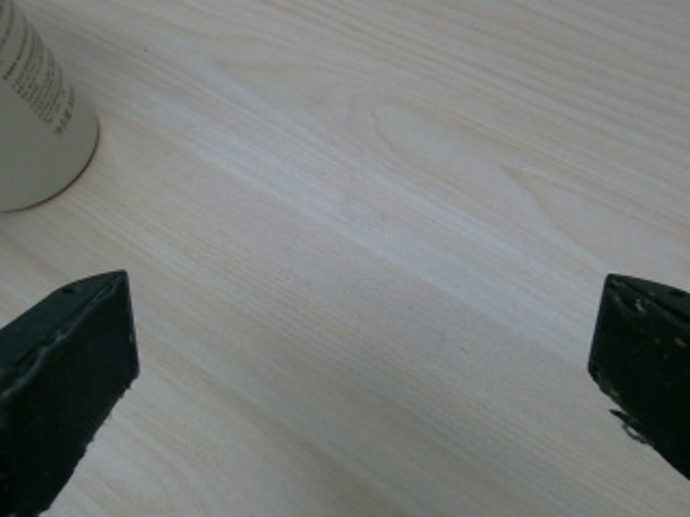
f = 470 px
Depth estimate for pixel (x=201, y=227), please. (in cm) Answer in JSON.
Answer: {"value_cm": 20.9}
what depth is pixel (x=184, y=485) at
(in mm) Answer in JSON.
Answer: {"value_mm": 169}
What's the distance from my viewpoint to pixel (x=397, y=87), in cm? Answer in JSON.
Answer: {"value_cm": 24.0}
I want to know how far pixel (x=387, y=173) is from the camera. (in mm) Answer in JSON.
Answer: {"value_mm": 220}
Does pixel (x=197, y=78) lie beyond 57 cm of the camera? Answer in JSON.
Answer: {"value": false}
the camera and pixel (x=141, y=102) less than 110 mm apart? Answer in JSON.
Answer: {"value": false}
